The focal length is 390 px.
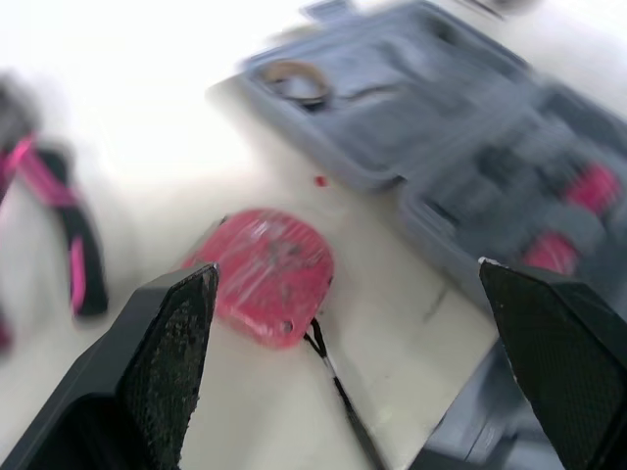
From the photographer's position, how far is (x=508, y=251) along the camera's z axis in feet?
0.61

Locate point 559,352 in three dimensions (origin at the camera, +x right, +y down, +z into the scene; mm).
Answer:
(44, 21, 70)

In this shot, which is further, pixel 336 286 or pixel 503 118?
pixel 503 118

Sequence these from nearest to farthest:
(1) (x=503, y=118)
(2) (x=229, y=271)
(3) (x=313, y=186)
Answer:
(2) (x=229, y=271) < (3) (x=313, y=186) < (1) (x=503, y=118)

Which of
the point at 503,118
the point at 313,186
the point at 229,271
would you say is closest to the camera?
the point at 229,271

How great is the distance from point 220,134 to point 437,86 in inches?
5.88

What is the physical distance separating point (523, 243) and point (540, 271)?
0.12 metres

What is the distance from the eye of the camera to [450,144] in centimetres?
22.6

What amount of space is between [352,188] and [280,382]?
104 millimetres

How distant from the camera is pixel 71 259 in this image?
0.15 meters

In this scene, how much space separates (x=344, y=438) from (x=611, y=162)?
0.23 meters

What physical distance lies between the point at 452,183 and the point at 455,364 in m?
0.10

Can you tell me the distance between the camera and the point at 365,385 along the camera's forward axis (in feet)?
0.49

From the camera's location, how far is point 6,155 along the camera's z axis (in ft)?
0.56

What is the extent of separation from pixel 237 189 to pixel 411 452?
0.447ft

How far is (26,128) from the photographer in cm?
18.9

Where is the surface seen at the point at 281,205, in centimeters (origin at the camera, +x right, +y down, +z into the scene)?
(-1.7, -1.6, 19.0)

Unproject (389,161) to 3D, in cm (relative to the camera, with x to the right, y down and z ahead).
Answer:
(4.0, -4.2, 21.0)

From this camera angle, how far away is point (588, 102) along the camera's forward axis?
0.27 metres

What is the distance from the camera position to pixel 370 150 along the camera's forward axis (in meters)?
0.21

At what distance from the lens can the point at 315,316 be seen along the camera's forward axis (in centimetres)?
16.1

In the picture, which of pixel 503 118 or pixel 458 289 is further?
pixel 503 118

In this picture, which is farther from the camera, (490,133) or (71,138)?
(490,133)
